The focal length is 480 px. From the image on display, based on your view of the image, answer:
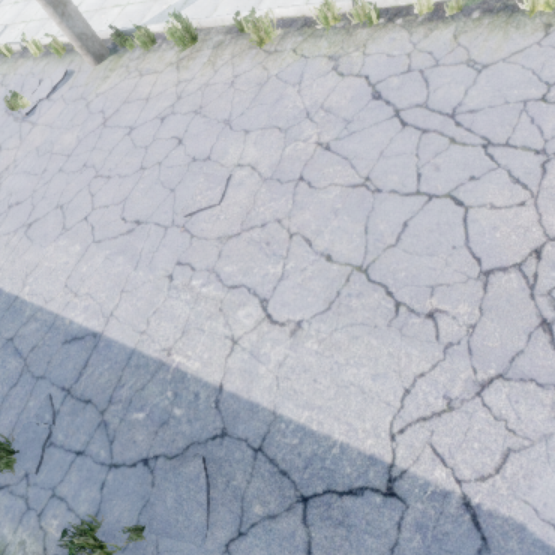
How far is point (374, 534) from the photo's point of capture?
11.1 feet

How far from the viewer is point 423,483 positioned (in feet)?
11.2

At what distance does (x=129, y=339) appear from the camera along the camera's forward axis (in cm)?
546

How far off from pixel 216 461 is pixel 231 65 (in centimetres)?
599

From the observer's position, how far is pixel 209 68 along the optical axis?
311 inches

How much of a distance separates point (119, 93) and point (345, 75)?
443 centimetres

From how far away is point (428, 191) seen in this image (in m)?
4.85

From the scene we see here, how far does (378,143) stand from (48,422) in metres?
4.82

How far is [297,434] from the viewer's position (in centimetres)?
403

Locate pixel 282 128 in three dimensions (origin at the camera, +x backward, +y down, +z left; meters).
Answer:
(-6.33, -1.88, -0.07)

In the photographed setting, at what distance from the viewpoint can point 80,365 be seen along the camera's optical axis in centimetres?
557

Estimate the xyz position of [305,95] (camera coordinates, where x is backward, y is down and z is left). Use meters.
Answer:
(-6.50, -2.35, -0.36)

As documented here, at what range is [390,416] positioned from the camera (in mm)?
3794

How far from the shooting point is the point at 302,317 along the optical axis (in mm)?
4655

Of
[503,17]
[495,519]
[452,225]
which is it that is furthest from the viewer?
[503,17]

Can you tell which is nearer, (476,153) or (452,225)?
(452,225)

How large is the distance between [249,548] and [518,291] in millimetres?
3006

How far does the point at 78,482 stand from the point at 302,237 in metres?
3.41

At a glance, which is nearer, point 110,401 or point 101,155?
point 110,401

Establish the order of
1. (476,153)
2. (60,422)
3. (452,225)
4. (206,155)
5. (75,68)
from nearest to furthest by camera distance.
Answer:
(452,225) → (476,153) → (60,422) → (206,155) → (75,68)

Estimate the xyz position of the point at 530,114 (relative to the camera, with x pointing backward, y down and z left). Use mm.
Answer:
(-4835, -1562, -2460)

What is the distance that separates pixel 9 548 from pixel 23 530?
0.21m

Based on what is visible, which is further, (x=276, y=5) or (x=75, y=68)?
(x=75, y=68)
